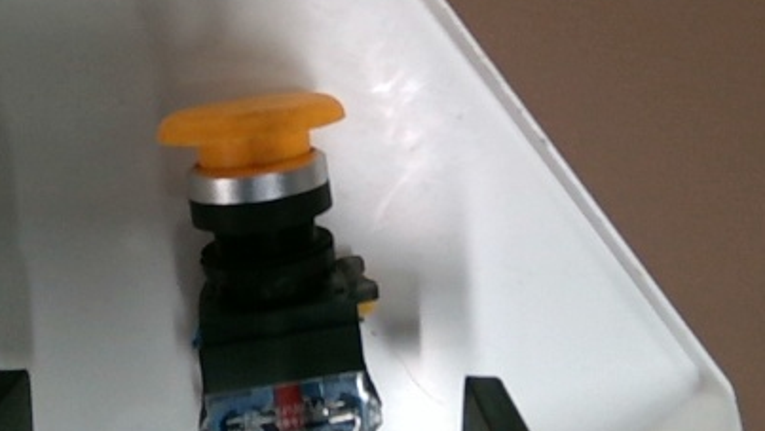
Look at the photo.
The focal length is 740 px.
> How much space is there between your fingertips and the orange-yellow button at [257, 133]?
60 mm
